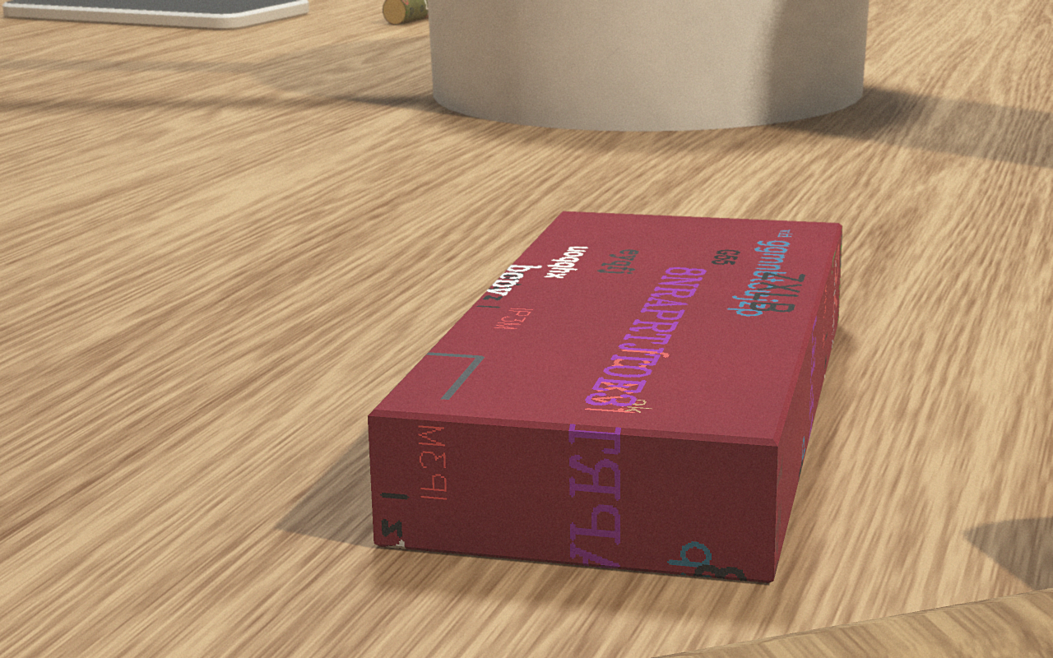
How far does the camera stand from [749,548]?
247 millimetres

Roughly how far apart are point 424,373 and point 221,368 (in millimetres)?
88

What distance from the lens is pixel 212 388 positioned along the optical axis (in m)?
0.334

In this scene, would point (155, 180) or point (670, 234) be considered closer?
point (670, 234)

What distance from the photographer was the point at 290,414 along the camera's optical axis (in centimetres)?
32.0

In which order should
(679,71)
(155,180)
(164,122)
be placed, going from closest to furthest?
(155,180)
(679,71)
(164,122)

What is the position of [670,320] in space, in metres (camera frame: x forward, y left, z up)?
(0.296, -0.025, 0.002)

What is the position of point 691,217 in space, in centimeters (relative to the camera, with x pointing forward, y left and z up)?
(36.6, -3.6, 2.4)

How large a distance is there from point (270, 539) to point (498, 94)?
1.142 ft

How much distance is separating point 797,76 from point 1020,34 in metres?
0.239

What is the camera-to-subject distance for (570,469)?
250mm

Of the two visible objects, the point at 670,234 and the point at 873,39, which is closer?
the point at 670,234

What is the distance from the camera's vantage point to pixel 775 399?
0.257m

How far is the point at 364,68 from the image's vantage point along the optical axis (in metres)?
0.716

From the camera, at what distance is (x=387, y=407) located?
0.842ft

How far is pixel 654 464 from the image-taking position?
24.7cm

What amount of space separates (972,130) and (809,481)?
31.5 cm

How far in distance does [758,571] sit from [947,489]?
0.162 ft

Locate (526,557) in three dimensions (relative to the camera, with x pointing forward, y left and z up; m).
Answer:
(0.256, 0.000, -0.035)

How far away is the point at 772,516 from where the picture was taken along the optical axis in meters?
0.244

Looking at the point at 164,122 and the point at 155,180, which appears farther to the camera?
the point at 164,122

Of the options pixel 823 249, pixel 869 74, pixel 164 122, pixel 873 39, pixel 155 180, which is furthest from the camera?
pixel 873 39

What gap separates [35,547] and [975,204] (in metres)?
0.295
